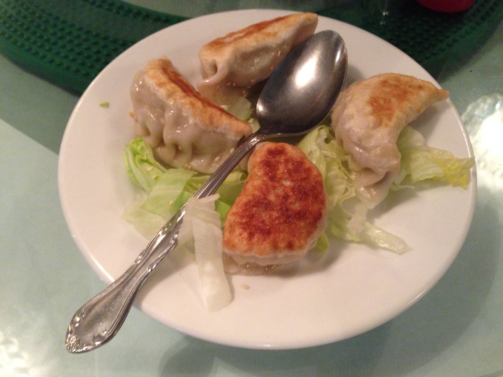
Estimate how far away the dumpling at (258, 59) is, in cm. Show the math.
Edges: (197, 89), (316, 14)
True size parallel to the image plane ≈ 8.2 cm
Apparent size = sqrt((316 - 197)^2 + (89 - 14)^2) = 141 px
Focal length ≈ 480 px
Distance = focal length * true size / apparent size = 480 * 8.2 / 141 = 27.9 cm
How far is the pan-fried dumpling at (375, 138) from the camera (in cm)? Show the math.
Edges: (433, 84), (361, 198)
True size parallel to the image plane ≈ 7.1 cm
Apparent size = sqrt((433 - 361)^2 + (198 - 84)^2) = 135 px
Distance = focal length * true size / apparent size = 480 * 7.1 / 135 = 25.2 cm
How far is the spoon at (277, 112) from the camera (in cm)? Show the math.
Edges: (343, 40), (89, 351)
True size parallel to the image plane ≈ 18.9 cm
Apparent size = sqrt((343 - 89)^2 + (351 - 40)^2) = 402 px
Distance = focal length * true size / apparent size = 480 * 18.9 / 402 = 22.6 cm
